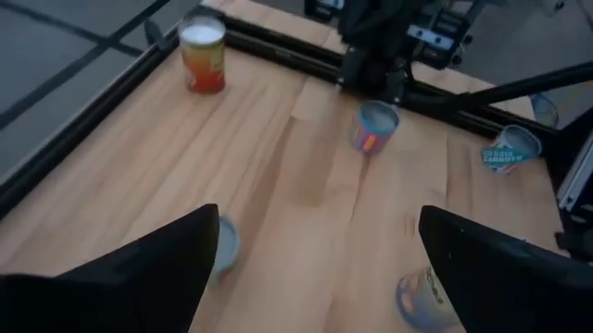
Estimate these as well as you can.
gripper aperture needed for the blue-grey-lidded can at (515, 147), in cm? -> 6
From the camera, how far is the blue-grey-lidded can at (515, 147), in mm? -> 493
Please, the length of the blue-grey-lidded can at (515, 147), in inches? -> 3
